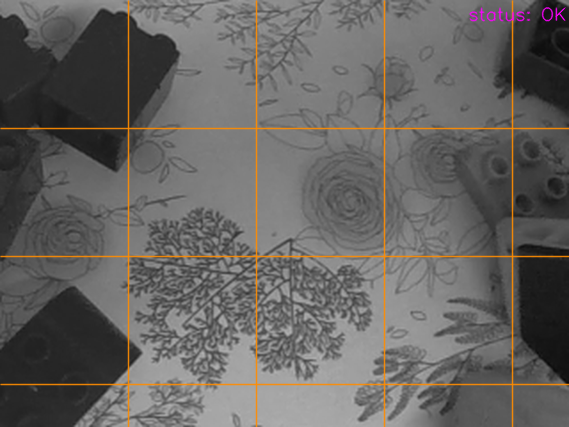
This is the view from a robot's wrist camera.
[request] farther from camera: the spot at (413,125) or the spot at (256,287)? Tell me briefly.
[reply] Farther: the spot at (413,125)
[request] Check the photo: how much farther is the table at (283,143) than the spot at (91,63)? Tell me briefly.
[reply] 0.046 meters farther.
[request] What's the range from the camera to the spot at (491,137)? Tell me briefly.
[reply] Somewhere near 0.290 meters.
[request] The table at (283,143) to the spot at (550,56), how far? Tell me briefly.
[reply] Somewhere around 0.114 meters.
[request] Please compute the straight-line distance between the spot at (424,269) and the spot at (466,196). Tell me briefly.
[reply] ~0.036 meters
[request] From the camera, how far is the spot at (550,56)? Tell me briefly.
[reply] Estimated at 0.287 meters.
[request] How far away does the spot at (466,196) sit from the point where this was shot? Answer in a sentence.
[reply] The spot at (466,196) sits about 0.278 meters away.
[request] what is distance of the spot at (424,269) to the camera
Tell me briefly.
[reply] About 0.264 meters.
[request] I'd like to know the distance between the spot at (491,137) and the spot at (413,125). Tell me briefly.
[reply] Looks like 0.033 meters.
